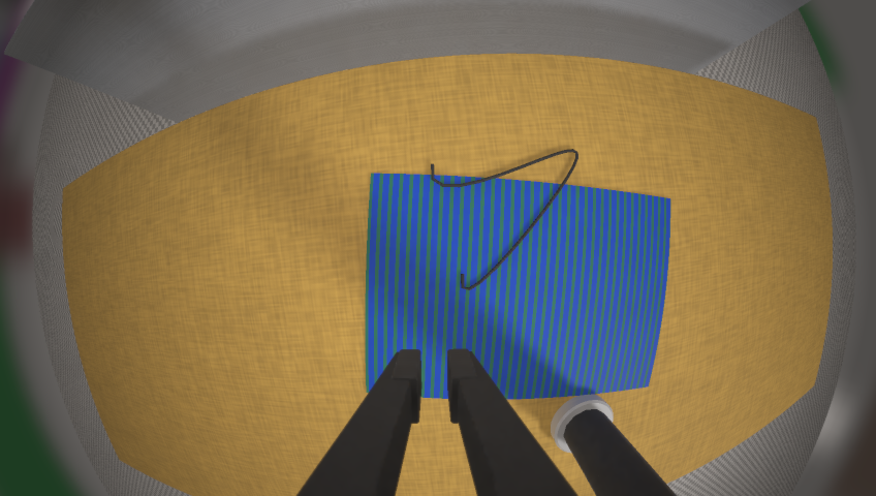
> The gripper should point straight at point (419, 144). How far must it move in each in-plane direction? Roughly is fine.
left: 16 mm, up: 172 mm
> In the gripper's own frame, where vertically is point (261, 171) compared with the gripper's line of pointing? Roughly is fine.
up: 151 mm
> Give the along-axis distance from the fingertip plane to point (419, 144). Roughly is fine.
approximately 228 mm
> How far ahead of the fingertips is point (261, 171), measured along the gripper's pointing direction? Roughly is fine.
approximately 235 mm
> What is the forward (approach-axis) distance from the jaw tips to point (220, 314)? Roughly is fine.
approximately 239 mm
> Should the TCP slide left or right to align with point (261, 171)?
left
